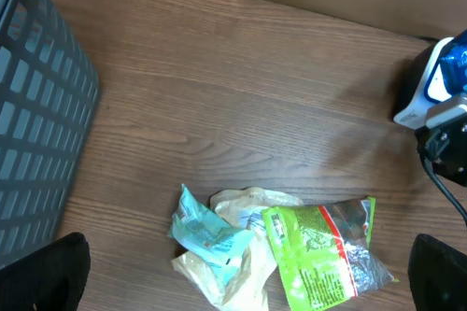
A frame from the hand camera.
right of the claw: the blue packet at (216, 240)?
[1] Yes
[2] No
[2]

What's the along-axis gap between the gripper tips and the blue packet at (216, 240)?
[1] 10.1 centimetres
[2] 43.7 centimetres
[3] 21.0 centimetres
[3]

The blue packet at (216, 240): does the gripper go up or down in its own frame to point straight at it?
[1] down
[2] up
[1]

